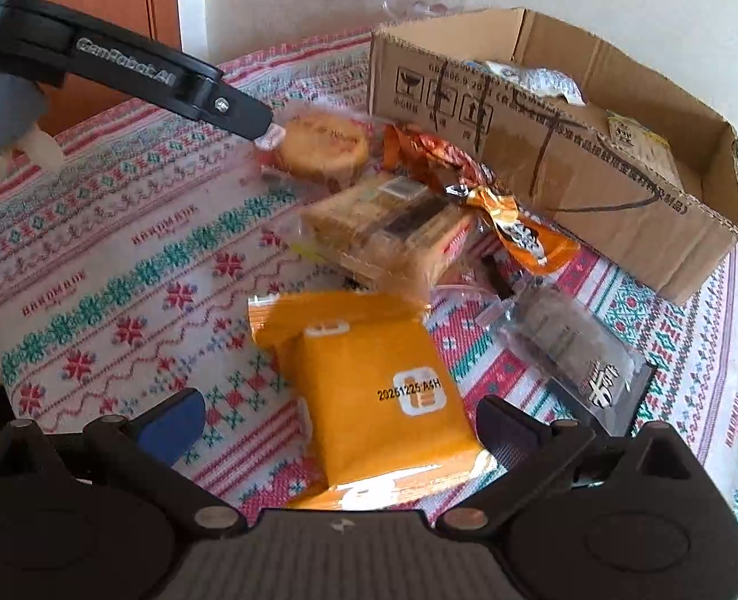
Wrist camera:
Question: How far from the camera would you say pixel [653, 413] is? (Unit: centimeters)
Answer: The depth is 16.9 centimeters.

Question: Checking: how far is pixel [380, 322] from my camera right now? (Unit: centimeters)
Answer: 15.3 centimeters, roughly.

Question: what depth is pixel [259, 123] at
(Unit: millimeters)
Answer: Approximately 172 millimeters.

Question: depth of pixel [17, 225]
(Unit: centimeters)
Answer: Its depth is about 19.3 centimeters.

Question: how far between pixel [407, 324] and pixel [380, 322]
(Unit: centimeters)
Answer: About 1.0 centimeters.

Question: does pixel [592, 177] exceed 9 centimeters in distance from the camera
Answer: yes

